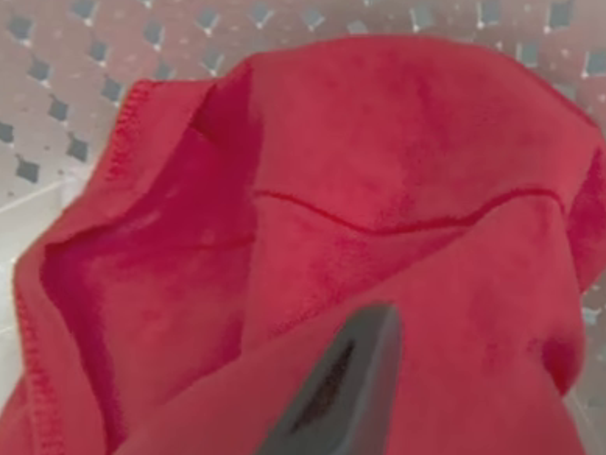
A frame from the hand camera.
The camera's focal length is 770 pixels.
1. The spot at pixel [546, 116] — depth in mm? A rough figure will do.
129mm
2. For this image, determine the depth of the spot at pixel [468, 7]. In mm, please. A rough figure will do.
144mm
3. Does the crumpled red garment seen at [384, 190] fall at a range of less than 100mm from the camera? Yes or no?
No
